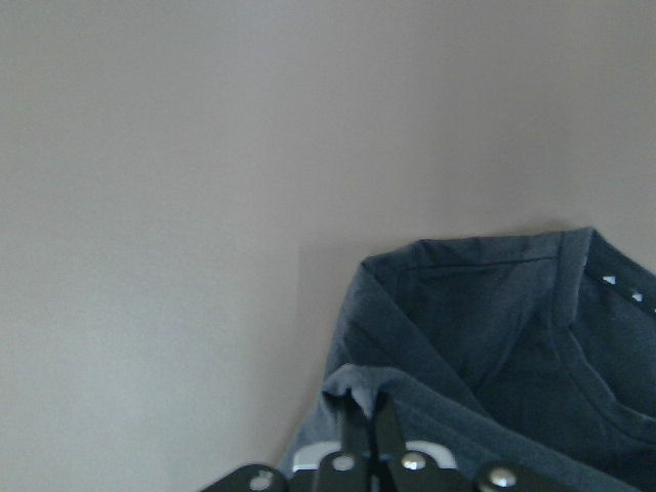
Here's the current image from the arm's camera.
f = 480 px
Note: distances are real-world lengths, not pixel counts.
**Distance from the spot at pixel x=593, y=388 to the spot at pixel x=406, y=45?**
about 24.2 cm

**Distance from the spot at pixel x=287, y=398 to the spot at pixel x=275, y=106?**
about 18.0 cm

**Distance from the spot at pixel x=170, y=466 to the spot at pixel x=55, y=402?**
about 7.7 cm

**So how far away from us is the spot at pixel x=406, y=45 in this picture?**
about 30.6 cm

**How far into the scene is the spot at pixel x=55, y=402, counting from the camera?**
about 27.9 cm

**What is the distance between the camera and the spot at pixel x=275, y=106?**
about 29.7 cm

